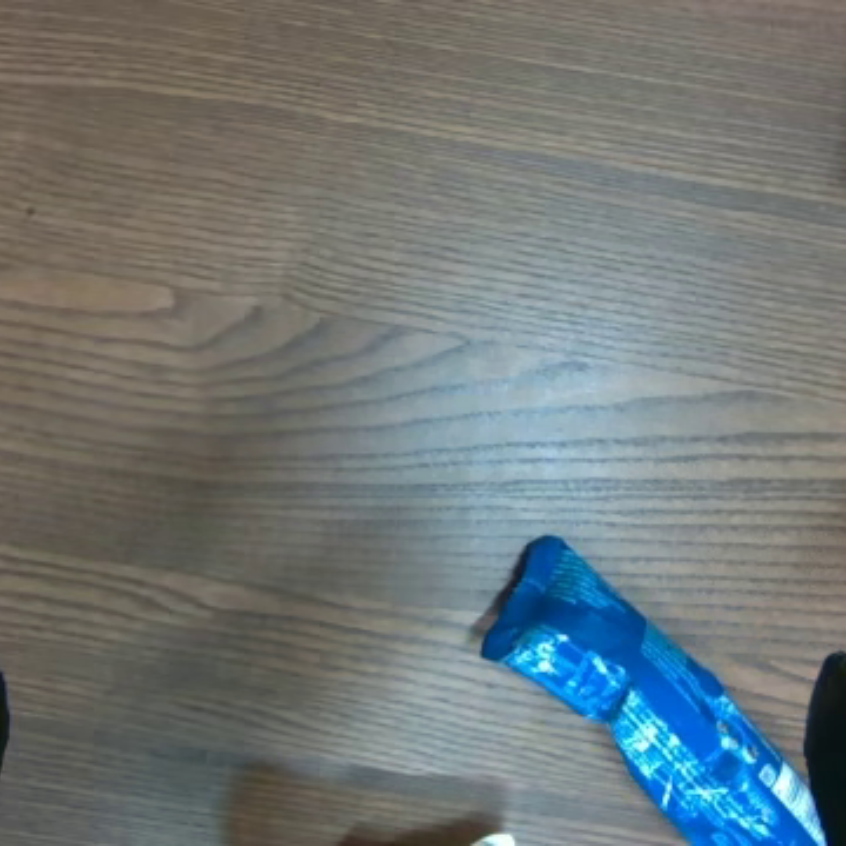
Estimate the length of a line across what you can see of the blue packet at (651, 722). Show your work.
Actual size ≈ 4.8 cm
Endpoints: (623, 753), (701, 668)
Size in the image = sqrt((701 - 623)^2 + (753 - 668)^2) = 115 px
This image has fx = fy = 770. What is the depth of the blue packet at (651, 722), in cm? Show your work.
Distance from the camera = focal length * actual size / size in the image = 770 * 4.8 / 115 = 32.1 cm
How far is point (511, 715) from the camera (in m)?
0.336
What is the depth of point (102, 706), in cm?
32.9
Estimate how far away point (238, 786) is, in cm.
32.9
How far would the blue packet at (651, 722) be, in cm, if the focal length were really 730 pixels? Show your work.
Distance from the camera = focal length * actual size / size in the image = 730 * 4.8 / 115 = 30.5 cm
